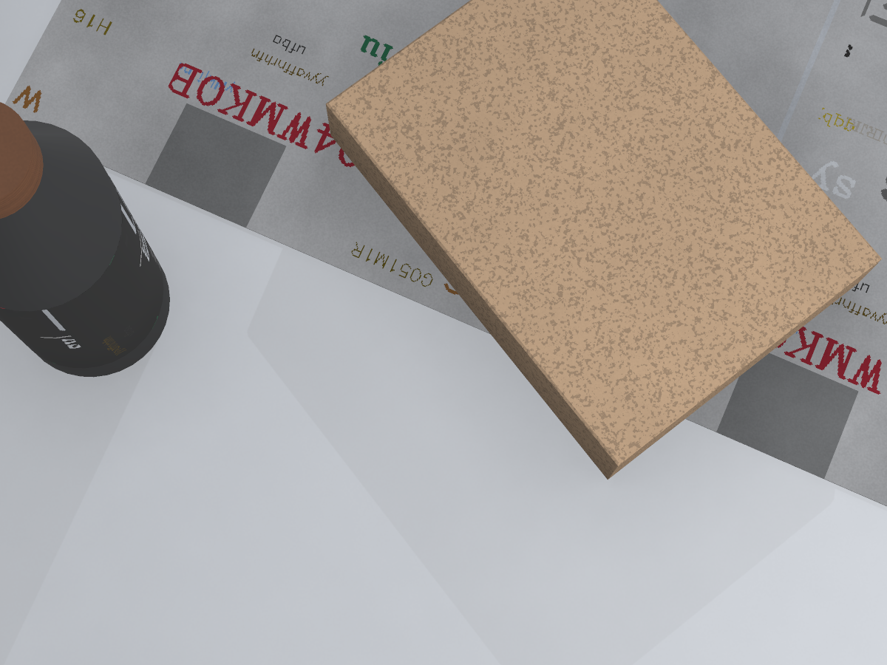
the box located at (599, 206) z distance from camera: 55.3cm
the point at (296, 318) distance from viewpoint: 57.7cm
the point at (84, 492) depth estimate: 56.2cm
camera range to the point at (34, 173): 43.0cm
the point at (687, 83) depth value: 56.3cm
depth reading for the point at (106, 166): 58.9cm
